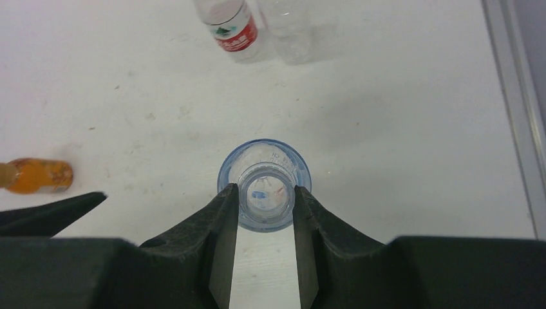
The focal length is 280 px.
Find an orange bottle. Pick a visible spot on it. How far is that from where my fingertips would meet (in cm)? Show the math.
Where the fingertips would meet: pixel (265, 188), depth ≈ 14.9 cm
Orange bottle: pixel (31, 175), depth ≈ 45.4 cm
Ahead = object depth − fingertip depth = 45.4 − 14.9 = 30.5 cm
Right of the fingertips ≈ -39.1 cm
Down from the fingertips ≈ 1.7 cm
Straight-line distance = √(ahead² + right² + down²) = √(30.5² + (-39.1)² + 1.7²) = 49.6 cm
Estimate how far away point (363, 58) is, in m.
0.46
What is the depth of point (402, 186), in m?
0.43
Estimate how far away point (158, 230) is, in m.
0.49
